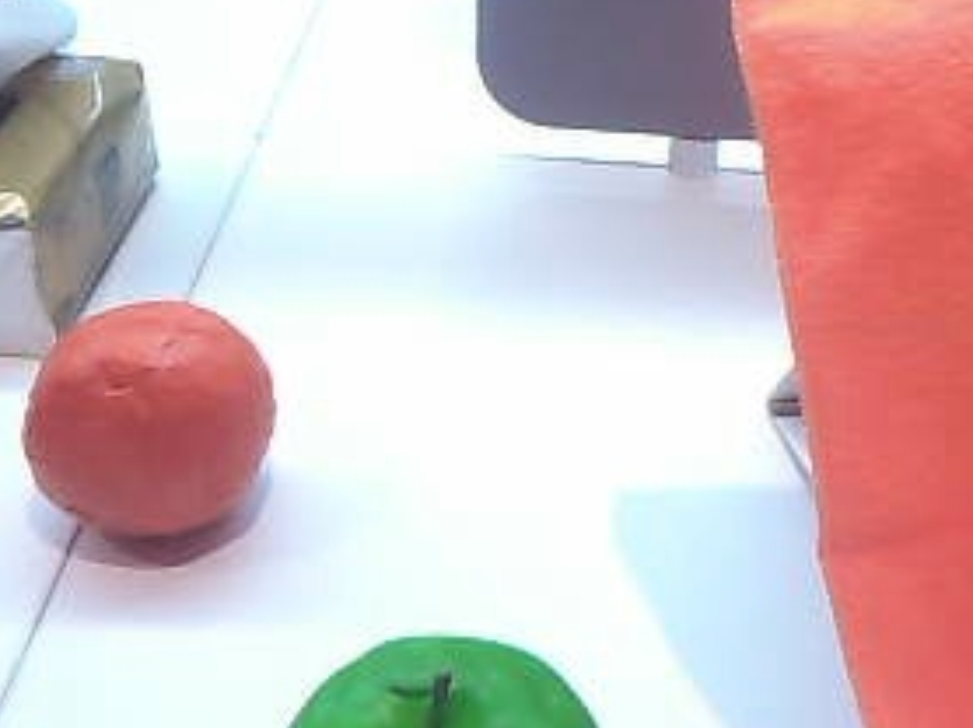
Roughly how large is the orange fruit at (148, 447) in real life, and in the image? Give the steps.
Actual span ~ 7.2 cm
Edges: (148, 302), (148, 540)
Span in pixels = 540 - 302 = 238 px
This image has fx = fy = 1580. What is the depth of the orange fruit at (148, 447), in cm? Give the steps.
Distance from the camera = focal length * actual span / span in pixels = 1580 * 7.2 / 238 = 47.8 cm
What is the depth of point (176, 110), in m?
0.752
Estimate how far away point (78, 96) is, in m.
0.624
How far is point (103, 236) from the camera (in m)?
0.623
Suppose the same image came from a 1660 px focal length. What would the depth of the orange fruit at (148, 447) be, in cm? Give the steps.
Distance from the camera = focal length * actual span / span in pixels = 1660 * 7.2 / 238 = 50.2 cm
